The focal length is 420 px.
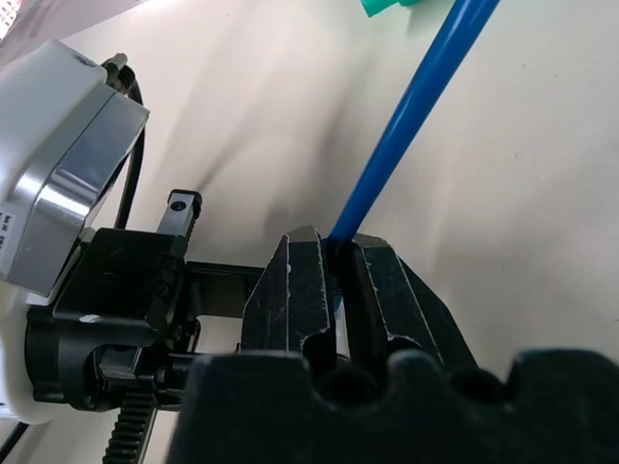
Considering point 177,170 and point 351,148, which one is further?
point 177,170

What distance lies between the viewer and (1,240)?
0.276 ft

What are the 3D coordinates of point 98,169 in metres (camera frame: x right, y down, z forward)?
(-0.044, -0.013, 0.085)

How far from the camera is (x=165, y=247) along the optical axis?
12.9 cm

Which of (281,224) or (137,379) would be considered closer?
(137,379)

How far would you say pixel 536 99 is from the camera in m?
0.148

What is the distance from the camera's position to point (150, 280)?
11.9cm

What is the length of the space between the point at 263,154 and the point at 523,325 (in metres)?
0.141

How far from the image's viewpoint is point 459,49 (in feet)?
0.240

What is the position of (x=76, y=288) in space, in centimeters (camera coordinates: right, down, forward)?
(-6.3, 1.5, 11.2)

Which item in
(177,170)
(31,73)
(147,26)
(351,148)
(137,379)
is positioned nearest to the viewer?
(31,73)

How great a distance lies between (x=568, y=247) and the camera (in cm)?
12.6

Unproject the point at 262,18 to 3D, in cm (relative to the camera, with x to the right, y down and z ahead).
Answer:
(-2.9, -13.3, 26.0)

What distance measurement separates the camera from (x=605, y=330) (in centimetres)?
11.5

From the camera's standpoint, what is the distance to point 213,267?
0.480 feet

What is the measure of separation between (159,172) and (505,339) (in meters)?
0.208

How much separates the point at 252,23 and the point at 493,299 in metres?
0.223

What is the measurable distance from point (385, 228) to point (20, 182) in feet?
0.388

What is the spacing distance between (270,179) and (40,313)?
118mm

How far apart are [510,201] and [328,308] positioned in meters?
0.096

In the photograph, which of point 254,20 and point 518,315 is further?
point 254,20

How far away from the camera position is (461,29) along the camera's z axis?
0.234ft

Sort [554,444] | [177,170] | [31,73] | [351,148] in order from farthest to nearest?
[177,170]
[351,148]
[31,73]
[554,444]
